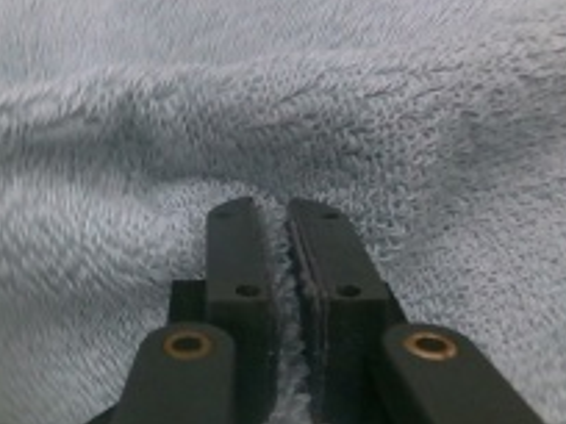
Measured from the camera, the spot at pixel (192, 9) is 0.174 m away.
Measured from the camera, the spot at pixel (461, 187) is 0.144 m away.
Measured from the camera, the spot at pixel (534, 383) is 0.112 m away.
